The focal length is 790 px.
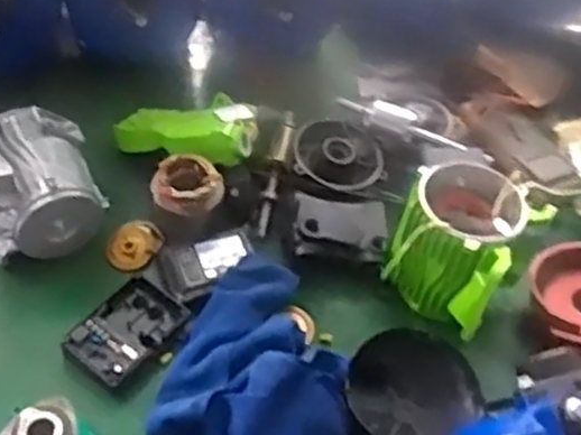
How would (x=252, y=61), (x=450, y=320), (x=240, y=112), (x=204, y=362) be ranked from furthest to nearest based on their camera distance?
(x=252, y=61) > (x=240, y=112) > (x=450, y=320) > (x=204, y=362)

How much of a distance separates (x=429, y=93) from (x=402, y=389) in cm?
46.2

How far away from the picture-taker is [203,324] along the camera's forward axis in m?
0.908

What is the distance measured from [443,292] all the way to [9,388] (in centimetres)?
50.8

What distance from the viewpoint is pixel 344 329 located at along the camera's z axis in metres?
1.072

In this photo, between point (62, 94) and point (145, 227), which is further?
point (62, 94)

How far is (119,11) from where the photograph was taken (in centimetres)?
111.4

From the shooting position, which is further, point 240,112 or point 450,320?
point 240,112

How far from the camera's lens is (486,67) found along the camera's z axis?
1251 mm

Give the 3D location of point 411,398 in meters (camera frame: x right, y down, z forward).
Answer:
(0.130, 0.196, 0.902)

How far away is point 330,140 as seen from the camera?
105.5 cm

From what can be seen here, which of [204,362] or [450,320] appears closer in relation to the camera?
[204,362]

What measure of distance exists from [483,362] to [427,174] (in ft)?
0.963

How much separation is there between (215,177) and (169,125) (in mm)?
109

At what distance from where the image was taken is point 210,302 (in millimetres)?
925

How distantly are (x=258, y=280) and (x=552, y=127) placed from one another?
1.812 ft

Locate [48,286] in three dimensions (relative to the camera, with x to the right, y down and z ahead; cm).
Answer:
(-30.6, 8.7, 99.1)

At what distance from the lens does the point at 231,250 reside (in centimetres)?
98.6

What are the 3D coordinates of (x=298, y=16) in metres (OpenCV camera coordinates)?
(0.012, -0.294, 1.133)

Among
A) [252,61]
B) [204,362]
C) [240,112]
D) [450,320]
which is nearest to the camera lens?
[204,362]

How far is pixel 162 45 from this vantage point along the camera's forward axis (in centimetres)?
117.5

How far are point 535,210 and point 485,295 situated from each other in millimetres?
115

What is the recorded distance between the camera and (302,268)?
0.991m
